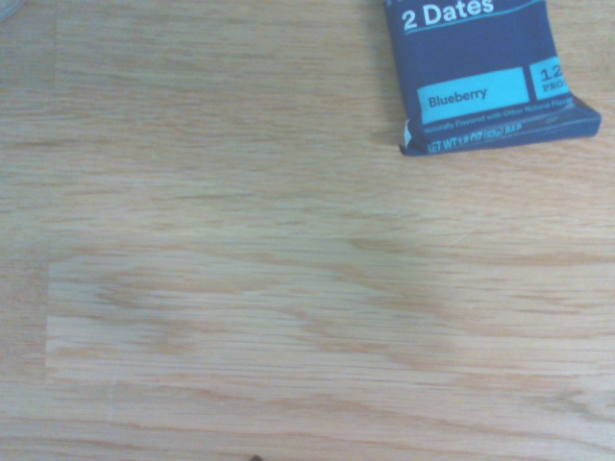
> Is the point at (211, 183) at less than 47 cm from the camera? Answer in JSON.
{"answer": true}
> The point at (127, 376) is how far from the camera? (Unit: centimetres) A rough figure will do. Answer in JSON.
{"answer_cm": 22}
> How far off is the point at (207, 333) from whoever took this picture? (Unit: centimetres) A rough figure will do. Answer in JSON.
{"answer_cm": 22}
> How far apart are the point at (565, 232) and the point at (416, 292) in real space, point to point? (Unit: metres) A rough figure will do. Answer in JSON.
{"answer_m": 0.06}
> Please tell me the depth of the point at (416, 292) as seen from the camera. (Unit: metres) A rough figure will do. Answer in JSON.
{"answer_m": 0.22}
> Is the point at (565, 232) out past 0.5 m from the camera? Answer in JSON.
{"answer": false}
